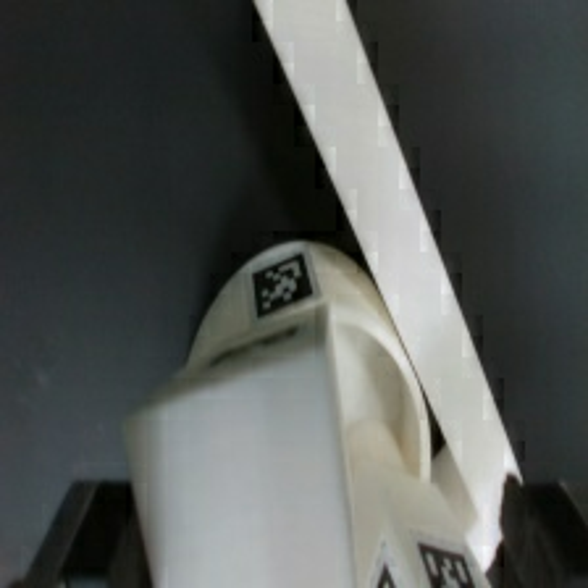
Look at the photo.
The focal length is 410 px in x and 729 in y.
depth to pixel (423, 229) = 14.4 cm
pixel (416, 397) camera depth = 16.1 cm
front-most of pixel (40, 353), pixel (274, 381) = pixel (274, 381)
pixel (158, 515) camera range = 7.6 cm
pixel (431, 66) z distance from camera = 16.3 cm
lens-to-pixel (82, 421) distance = 17.2 cm
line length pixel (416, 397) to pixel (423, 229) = 3.9 cm
